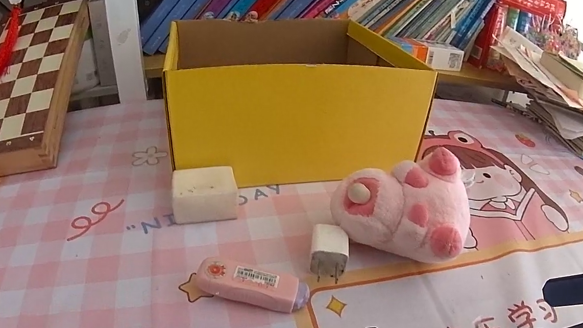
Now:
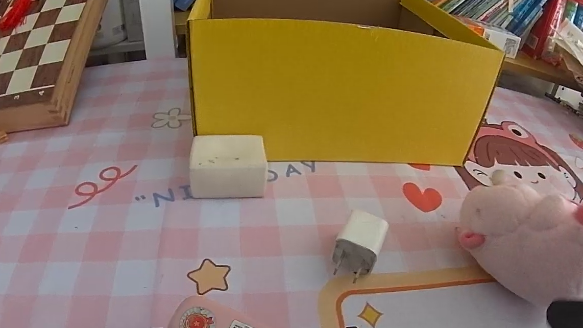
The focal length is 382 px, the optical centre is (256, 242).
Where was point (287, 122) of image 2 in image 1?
[252, 152]
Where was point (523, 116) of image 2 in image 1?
[468, 123]
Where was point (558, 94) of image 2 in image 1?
[509, 98]
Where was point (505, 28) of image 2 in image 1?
[449, 43]
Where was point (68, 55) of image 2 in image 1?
[53, 102]
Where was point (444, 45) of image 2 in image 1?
[382, 73]
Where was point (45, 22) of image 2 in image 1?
[28, 72]
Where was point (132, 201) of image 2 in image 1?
[124, 230]
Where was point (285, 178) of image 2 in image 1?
[253, 200]
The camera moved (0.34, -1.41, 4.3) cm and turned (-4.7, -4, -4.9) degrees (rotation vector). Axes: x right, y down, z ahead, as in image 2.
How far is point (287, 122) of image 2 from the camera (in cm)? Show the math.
Match in image 1: (252, 152)
Lens distortion: small
With the camera's turn undone = (252, 152) rotated by (4.7, 4, 4.9) degrees = (288, 119)
Parallax in y = 119 - 122 = -3 px, too small to triangulate
Estimated depth ≈ 26.9 cm
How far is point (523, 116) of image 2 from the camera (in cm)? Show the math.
Match in image 1: (468, 123)
Lens distortion: too large to triangulate
Estimated depth ≈ 40.2 cm
